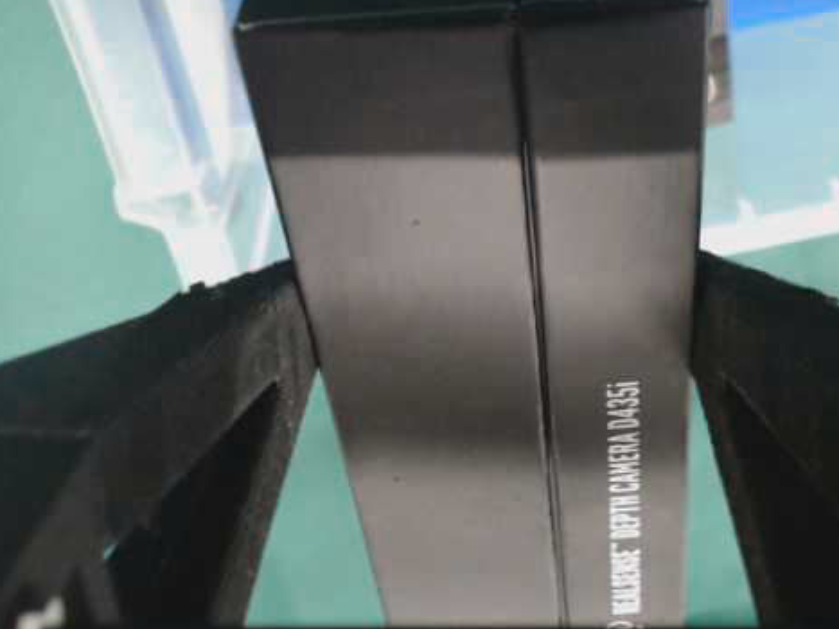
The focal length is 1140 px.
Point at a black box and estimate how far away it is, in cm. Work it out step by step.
Position in the image: (473, 209)
Endpoints: (284, 219), (699, 219)
Apparent size = 699 − 284 = 415 px
Actual size ≈ 4.9 cm
Depth = focal length × actual size / apparent size = 1140 × 4.9 / 415 = 13.5 cm
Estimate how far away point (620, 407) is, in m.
0.155
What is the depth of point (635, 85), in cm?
12.2
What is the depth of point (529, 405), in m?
0.155
